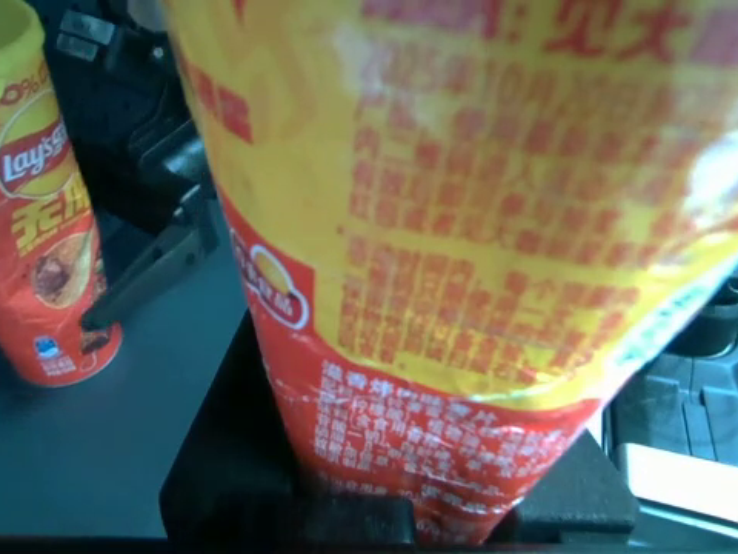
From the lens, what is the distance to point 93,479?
26.8 centimetres

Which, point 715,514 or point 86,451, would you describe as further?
point 715,514

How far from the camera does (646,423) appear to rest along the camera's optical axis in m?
0.447

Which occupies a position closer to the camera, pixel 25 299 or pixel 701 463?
pixel 25 299

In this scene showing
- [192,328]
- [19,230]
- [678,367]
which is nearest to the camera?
[19,230]

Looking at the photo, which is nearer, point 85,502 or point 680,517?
point 85,502

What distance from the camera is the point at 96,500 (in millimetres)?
261

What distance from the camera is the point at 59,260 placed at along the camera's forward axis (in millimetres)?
240

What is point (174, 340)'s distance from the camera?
342 millimetres

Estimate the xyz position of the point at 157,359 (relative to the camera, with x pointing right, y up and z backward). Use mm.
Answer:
(-144, -56, -329)

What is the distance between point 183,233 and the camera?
10.89 inches

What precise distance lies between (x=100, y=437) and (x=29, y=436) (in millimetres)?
41

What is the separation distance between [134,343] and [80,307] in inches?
2.93

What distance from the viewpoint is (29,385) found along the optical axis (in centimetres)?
29.4

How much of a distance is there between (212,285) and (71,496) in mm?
175

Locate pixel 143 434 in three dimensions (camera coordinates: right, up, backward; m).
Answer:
(-0.137, -0.096, -0.292)

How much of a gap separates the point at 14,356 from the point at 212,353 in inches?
4.71

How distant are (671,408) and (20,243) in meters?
0.506

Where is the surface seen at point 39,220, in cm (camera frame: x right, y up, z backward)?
(-15.2, 2.6, -21.8)

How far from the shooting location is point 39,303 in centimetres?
24.2

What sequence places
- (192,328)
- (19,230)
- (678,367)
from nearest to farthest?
1. (19,230)
2. (192,328)
3. (678,367)

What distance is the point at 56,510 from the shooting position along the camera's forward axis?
254mm

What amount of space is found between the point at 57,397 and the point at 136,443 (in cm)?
6.0
